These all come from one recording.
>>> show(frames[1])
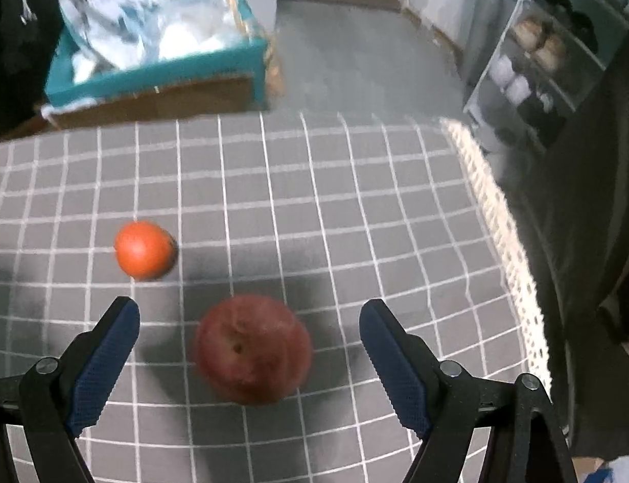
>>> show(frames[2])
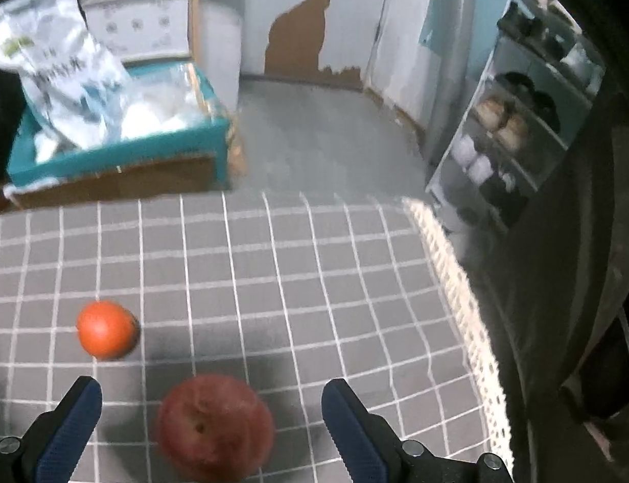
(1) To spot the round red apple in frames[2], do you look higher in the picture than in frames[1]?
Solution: no
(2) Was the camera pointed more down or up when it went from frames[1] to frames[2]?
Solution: up
